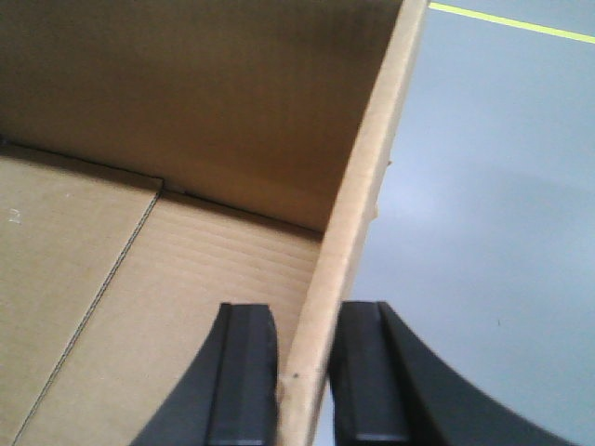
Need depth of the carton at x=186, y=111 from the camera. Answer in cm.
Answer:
The carton at x=186, y=111 sits about 26.4 cm away.
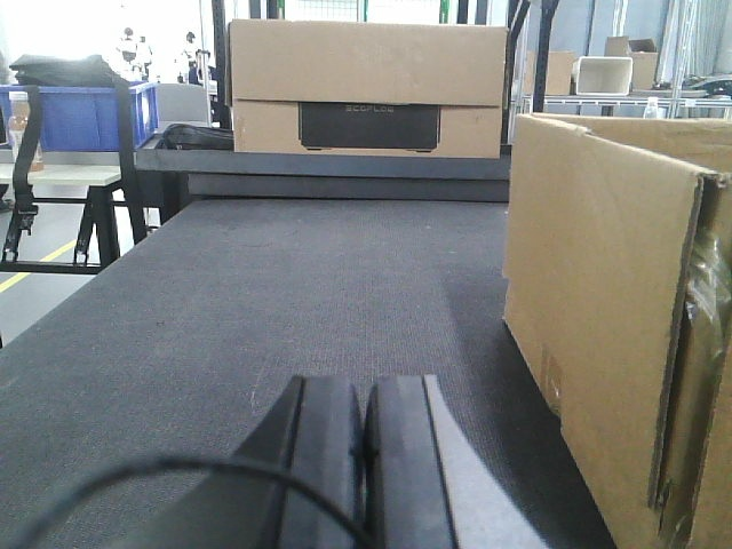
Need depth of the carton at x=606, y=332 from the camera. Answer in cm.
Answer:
The carton at x=606, y=332 sits about 28.9 cm away.
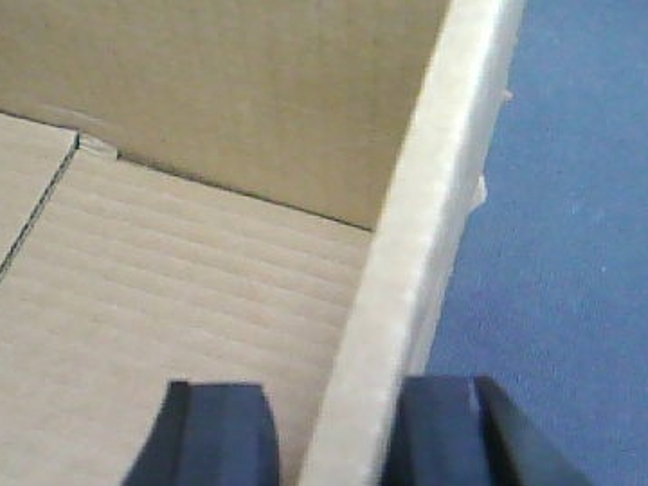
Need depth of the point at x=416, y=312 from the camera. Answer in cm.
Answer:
The point at x=416, y=312 sits about 10.0 cm away.
